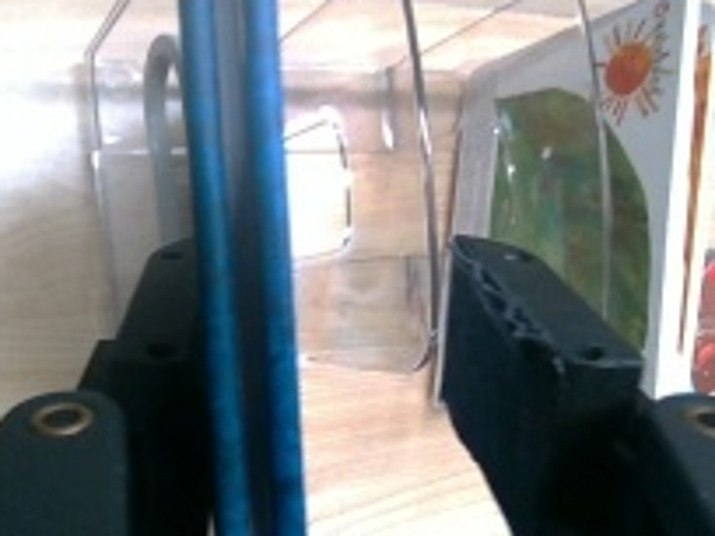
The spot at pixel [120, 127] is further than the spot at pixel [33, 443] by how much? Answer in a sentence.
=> How much farther the spot at pixel [120, 127] is than the spot at pixel [33, 443] from the camera: 26.3 cm.
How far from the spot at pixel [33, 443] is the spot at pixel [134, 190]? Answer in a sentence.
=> Measured in 3D, the distance from the spot at pixel [134, 190] to the spot at pixel [33, 443] is 27.9 cm.
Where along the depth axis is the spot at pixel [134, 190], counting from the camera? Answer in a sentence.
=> The spot at pixel [134, 190] appears at a camera distance of 33.0 cm.
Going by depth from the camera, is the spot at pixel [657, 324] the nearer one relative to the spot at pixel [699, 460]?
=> no
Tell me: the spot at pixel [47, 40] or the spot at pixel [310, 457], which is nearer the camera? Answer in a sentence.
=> Comparing how far the spot at pixel [47, 40] and the spot at pixel [310, 457] are from the camera, the nearer is the spot at pixel [47, 40].
